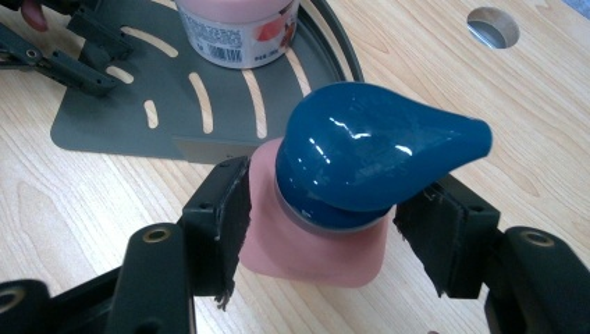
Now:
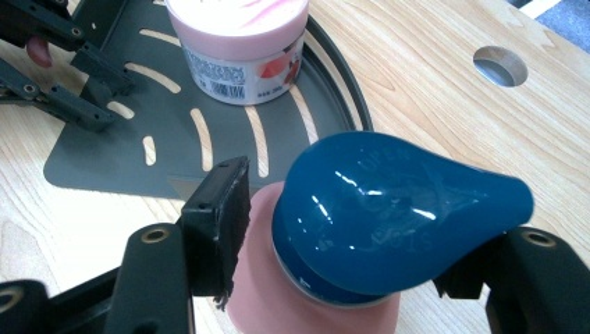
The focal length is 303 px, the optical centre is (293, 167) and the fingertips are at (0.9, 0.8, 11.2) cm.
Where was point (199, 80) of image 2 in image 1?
[196, 43]
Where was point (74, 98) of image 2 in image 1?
[75, 63]
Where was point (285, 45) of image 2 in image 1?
[281, 7]
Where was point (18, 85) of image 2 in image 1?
[21, 50]
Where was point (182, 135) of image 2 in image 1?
[182, 99]
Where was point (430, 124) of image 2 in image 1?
[422, 86]
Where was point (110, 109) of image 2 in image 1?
[110, 74]
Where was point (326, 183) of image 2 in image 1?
[321, 127]
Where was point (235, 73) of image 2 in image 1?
[232, 35]
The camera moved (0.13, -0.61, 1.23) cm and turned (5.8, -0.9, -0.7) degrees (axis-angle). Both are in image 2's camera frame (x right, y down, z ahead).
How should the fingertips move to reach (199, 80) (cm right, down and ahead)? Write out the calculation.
Match in image 1: (196, 43)
Lens distortion: small
Corrected for the turn = (196, 43) rotated by (-5.8, 0.9, 0.7) degrees = (206, 77)
Shift in x = 206 − 199 = 7 px, too small to triangulate
Depth ≈ 22.5 cm
Right of the camera = (x − centre x) × depth / focal length = (199 − 293) × 22.5 / 303 = -7.0 cm
Down from the camera = (y − centre y) × depth / focal length = (80 − 167) × 22.5 / 303 = -6.5 cm
From the fingertips = (right, down, depth) − fingertips = (-7.0, -6.5, 22.5) − (0.9, 0.8, 11.2) = (-7.9, -7.3, 11.3) cm
Is that point where the fingertips would close? no
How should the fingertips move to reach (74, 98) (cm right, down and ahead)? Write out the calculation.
Match in image 1: (75, 63)
Lens distortion: small
Corrected for the turn = (75, 63) rotated by (-5.8, 0.9, 0.7) degrees = (89, 95)
Shift in x = 89 − 74 = 15 px
Pixels from centre = 89 − 293 = -204 px
Depth = (focal length × move right − pixels from centre × move ahead) / shift = (303 × 0.13 − (-204) × 1.23) / 15 = (39.39 − (-250.92)) / 15 = 290.31 / 15 = 19.4 cm
Right of the camera ≈ -14.2 cm
Down from the camera ≈ -4.5 cm
From the fingertips = (right, down, depth) − fingertips = (-14.2, -4.5, 19.4) − (0.9, 0.8, 11.2) = (-15.1, -5.3, 8.2) cm
Is that point where the fingertips would close? no
